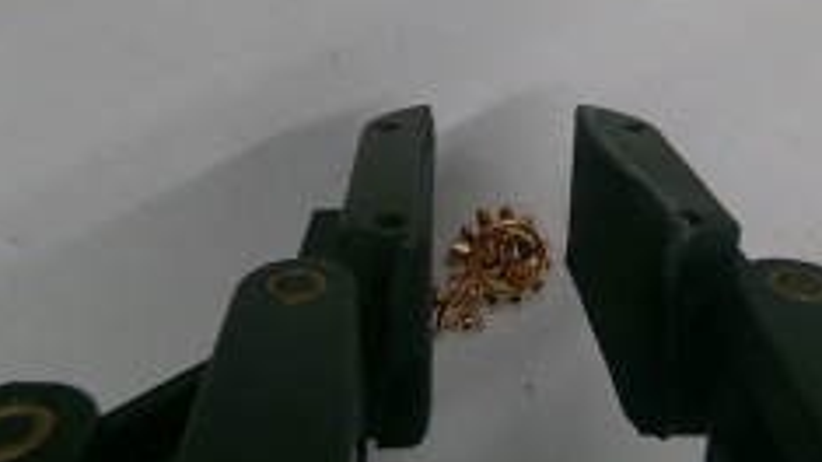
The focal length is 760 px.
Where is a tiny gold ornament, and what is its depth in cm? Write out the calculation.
Location: (494, 267)
Edges: (459, 235), (502, 303)
Span in the image = sqrt((502 - 459)^2 + (303 - 235)^2) = 80 px
Real span: about 1.2 cm
Depth = focal length * real span / span in the image = 760 * 1.2 / 80 = 11.4 cm
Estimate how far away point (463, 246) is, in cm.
11.5
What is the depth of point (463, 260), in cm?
11.5
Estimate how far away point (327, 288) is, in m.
0.071
